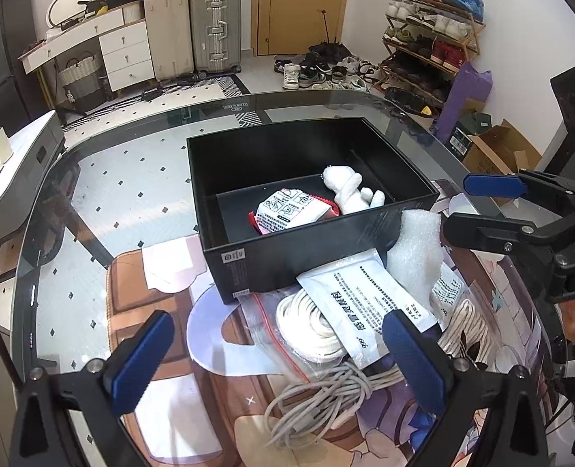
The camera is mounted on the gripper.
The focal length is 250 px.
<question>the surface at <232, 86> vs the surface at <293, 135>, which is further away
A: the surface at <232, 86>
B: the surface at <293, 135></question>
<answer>A</answer>
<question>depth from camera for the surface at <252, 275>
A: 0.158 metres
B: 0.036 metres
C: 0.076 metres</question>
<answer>A</answer>
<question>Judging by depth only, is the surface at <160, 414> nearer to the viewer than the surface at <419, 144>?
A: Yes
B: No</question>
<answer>A</answer>
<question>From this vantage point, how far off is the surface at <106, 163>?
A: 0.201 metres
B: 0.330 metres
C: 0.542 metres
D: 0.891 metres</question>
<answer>B</answer>
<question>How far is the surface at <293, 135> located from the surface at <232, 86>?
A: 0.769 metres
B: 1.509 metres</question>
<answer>B</answer>
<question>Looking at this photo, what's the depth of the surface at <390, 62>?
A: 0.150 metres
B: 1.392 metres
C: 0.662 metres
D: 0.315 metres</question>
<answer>B</answer>
